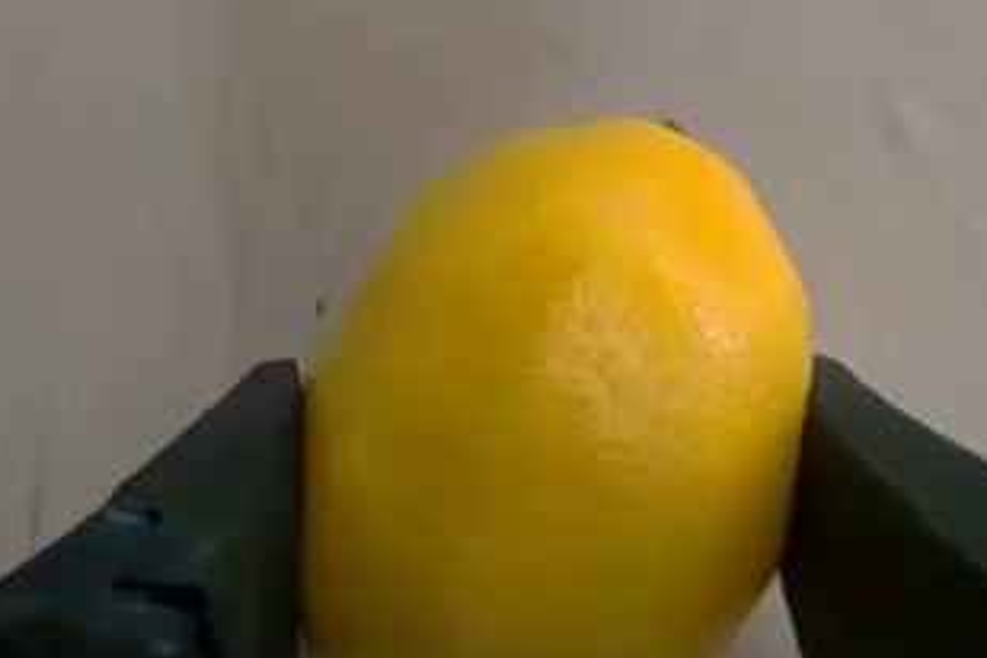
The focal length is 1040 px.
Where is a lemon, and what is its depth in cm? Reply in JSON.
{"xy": [560, 384], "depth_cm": 7.9}
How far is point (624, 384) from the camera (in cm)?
8.0
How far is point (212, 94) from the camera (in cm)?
14.4
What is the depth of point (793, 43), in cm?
14.4
